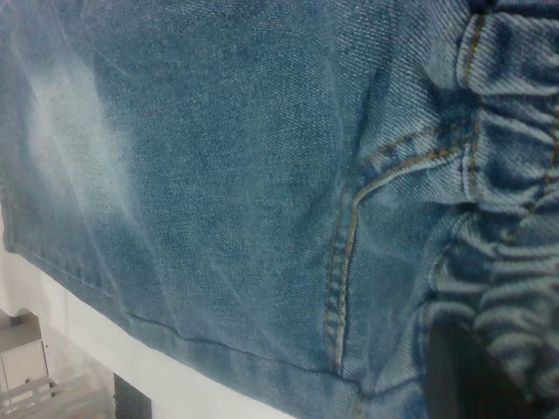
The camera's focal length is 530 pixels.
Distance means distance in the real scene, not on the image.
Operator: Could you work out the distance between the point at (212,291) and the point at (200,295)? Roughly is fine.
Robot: The distance is about 1 centimetre.
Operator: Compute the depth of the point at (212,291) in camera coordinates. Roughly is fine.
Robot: That's 25 centimetres.
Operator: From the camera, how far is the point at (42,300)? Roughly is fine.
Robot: That's 49 centimetres.
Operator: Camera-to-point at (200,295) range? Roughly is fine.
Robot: The depth is 26 centimetres.
